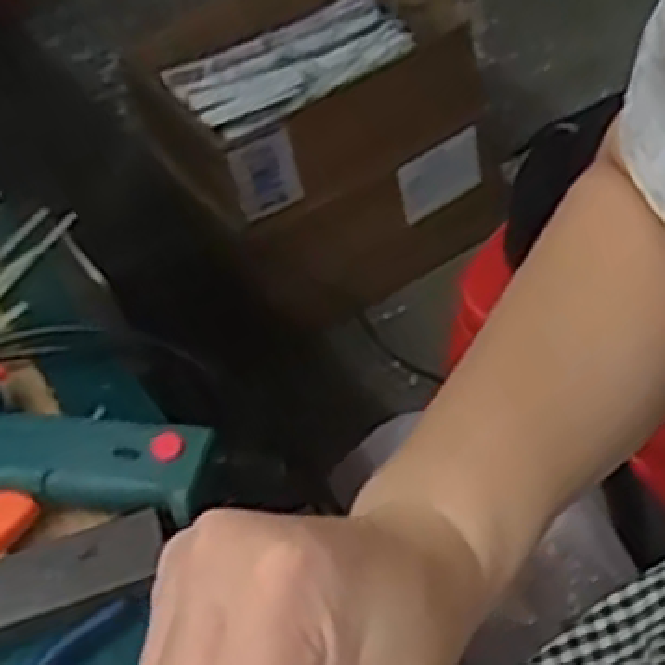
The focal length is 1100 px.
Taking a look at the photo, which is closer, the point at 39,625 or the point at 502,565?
the point at 502,565

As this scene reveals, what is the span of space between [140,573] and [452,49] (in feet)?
3.279

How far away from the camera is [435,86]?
4.354 feet

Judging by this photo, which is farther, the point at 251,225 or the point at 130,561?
the point at 251,225

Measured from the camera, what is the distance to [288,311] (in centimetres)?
136.7

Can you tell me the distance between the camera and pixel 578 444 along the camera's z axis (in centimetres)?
35.0

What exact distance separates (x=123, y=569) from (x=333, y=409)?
1032 mm

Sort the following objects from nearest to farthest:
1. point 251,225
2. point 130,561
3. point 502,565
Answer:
point 502,565, point 130,561, point 251,225

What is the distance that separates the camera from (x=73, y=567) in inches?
16.74

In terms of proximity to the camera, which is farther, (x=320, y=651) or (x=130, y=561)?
(x=130, y=561)

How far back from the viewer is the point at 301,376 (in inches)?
55.89

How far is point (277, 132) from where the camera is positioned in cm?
121.1

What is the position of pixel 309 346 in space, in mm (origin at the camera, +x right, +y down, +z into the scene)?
(-28, 19, 1408)

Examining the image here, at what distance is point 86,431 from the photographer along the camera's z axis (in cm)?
44.8

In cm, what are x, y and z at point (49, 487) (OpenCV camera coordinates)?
(-10.9, 6.1, 44.0)

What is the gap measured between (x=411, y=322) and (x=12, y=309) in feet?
3.210

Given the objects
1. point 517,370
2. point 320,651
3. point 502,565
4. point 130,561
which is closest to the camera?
point 320,651

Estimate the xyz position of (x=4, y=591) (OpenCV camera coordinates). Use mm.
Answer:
(-122, 98, 425)

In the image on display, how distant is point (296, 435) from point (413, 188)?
350 millimetres

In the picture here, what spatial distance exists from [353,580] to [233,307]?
1056 mm

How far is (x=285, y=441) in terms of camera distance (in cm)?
143.9

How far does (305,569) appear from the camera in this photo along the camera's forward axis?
0.860 feet
